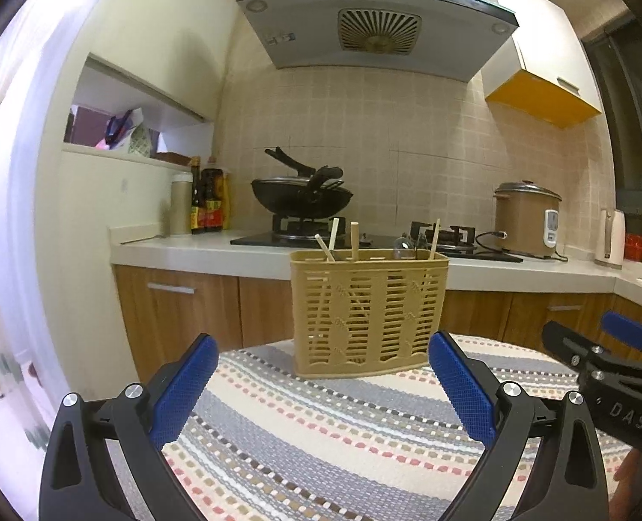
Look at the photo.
**Question:** which one closer to camera, the tan slotted plastic utensil basket at pixel (369, 312) or the brown rice cooker at pixel (528, 217)?
**Answer:** tan slotted plastic utensil basket

**Question:** Farther one, the white kitchen counter at pixel (516, 273) or the black wok at pixel (303, 196)?
**Answer:** black wok

**Question:** Please compute the straight-line distance between the black wok at pixel (303, 196) and the white kitchen counter at pixel (516, 273). Give it in cm.
**Answer:** 53.8

**Question:** How far is it from the brown rice cooker at pixel (528, 217) over to the tan slotted plastic utensil basket at pixel (369, 312)? Give it in cm.
**Answer:** 75.2

**Question:** Is it the case that the striped cloth-covered table at pixel (324, 427) is closer to the camera than the surface at (507, 233)?
**Answer:** yes

